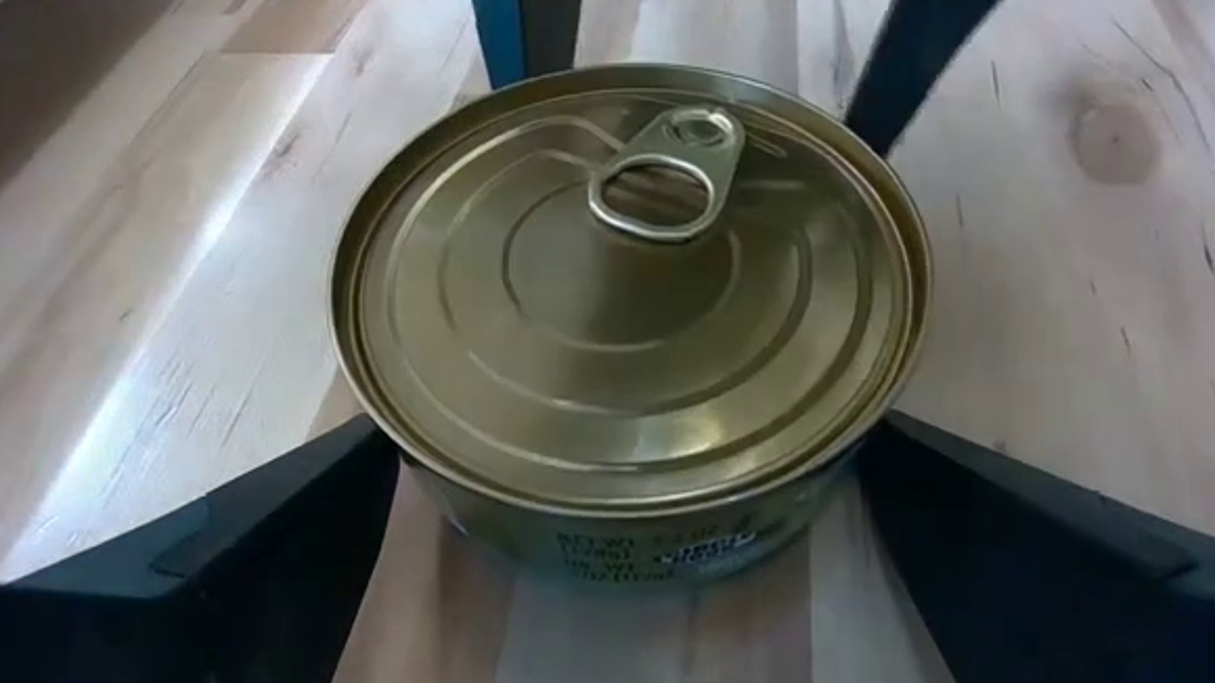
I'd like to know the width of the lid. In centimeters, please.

I'd say 8.0 centimetres.

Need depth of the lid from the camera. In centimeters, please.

The camera is 9.3 centimetres from the lid.

